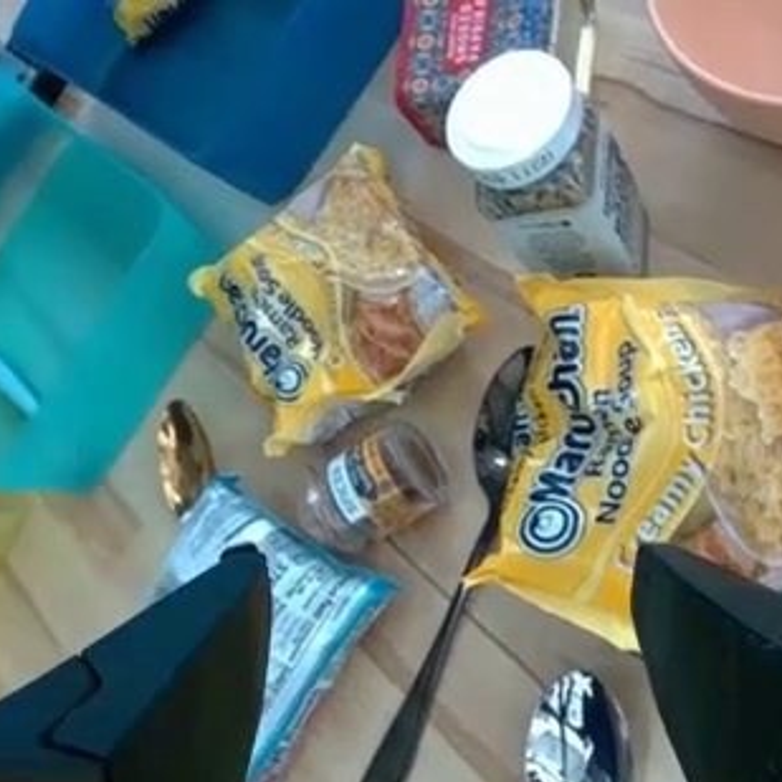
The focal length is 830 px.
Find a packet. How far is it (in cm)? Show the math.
Location: (682, 363)
Edges: (620, 645), (680, 280)
Size in pixels = √((680 - 620)² + (645 - 280)²) = 370 px
Physical size ≈ 13.0 cm
Depth = focal length × physical size / size in pixels = 830 × 13.0 / 370 = 29.2 cm
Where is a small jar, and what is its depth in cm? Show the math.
Location: (378, 489)
Edges: (308, 533), (432, 450)
Size in pixels = √((432 - 308)² + (533 - 450)²) = 149 px
Physical size ≈ 6.6 cm
Depth = focal length × physical size / size in pixels = 830 × 6.6 / 149 = 36.8 cm
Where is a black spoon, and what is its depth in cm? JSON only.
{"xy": [388, 770], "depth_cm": 34.6}
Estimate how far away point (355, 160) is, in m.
0.406
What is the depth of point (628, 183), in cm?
32.0
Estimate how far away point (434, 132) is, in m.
0.400
